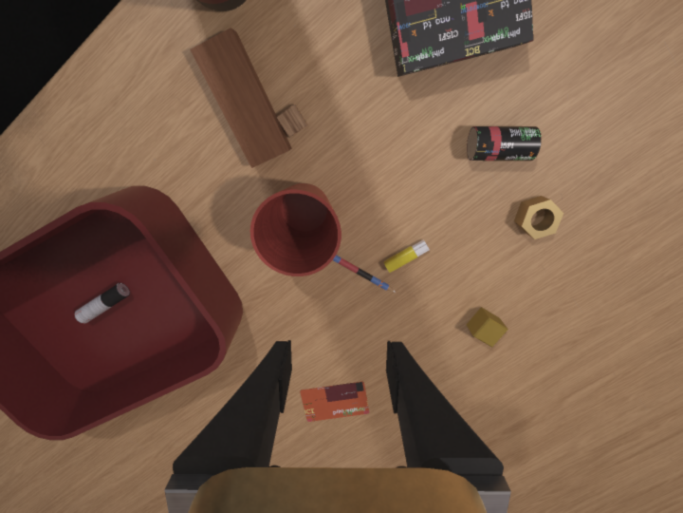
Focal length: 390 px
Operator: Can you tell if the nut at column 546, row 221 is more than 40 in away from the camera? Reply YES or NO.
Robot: NO.
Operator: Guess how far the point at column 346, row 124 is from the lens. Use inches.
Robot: 15.5
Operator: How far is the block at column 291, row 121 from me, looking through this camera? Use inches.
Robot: 15.0
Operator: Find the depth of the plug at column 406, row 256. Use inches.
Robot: 17.0
